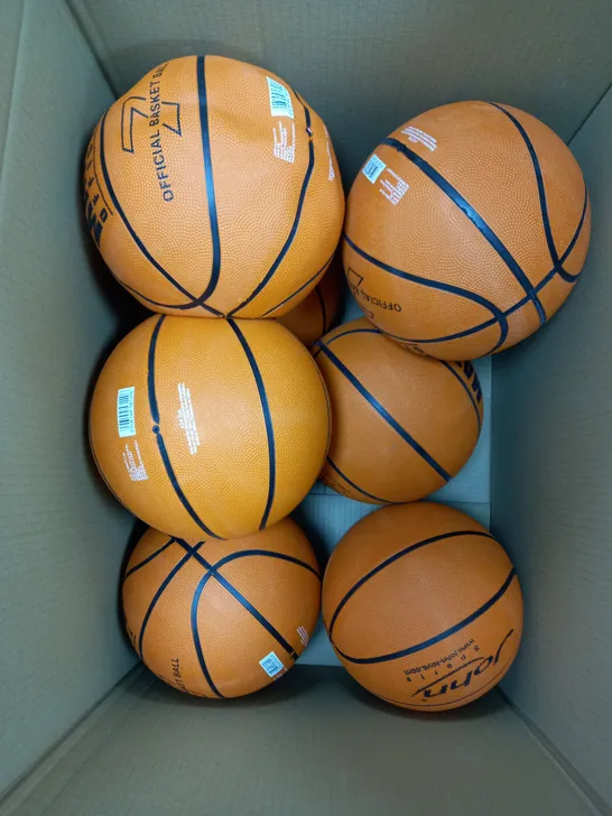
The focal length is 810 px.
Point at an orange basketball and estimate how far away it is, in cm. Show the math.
Pixel: (214, 191)
Edges: (136, 85), (295, 303)
Size in pixels = √((295 - 136)² + (303 - 85)²) = 270 px
Actual size ≈ 24.9 cm
Depth = focal length × actual size / size in pixels = 810 × 24.9 / 270 = 74.7 cm
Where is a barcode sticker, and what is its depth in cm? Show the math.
Pixel: (126, 411)
Edges: (124, 388), (126, 435)
Size in pixels = √((126 - 124)² + (435 - 388)²) = 47 px
Actual size ≈ 4.6 cm
Depth = focal length × actual size / size in pixels = 810 × 4.6 / 47 = 79.3 cm
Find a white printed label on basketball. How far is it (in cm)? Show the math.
Pixel: (187, 418)
Edges: (181, 382), (194, 453)
Size in pixels = √((194 - 181)² + (453 - 382)²) = 72 px
Actual size ≈ 6.8 cm
Depth = focal length × actual size / size in pixels = 810 × 6.8 / 72 = 76.5 cm
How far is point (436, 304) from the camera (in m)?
0.79
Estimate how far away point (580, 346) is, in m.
0.88
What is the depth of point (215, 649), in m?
0.87
